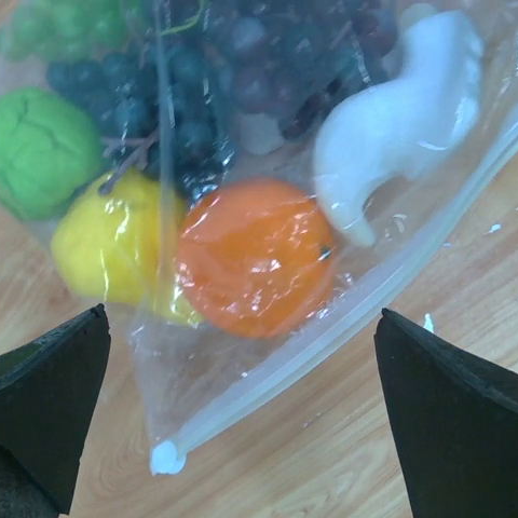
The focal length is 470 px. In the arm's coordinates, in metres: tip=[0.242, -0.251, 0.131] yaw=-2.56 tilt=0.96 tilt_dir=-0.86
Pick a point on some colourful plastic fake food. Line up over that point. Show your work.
Colourful plastic fake food: at (256, 243)
Where the gripper would land: (263, 311)
Error right in the picture ~ -0.003 m
Error up in the picture ~ 0.028 m
Picture right, in the arm's axes = (cos(yaw), sin(yaw)) = (cos(-2.56), sin(-2.56)) = (-0.836, -0.549)
Picture up, in the arm's axes = (-sin(yaw), cos(yaw)) = (0.549, -0.836)
Move = error right * picture right + error up * picture up = -0.003 * (-0.836, -0.549) + 0.028 * (0.549, -0.836) = (0.018, -0.022) m
Target = tip + move = (0.242, -0.251) + (0.018, -0.022) = (0.260, -0.273) m
Length of the move = sqrt(0.018**2 + (-0.022)**2) = 0.028 m
Lined up before the move (within 0.02 m)? 0.028 >= 0.02, so no
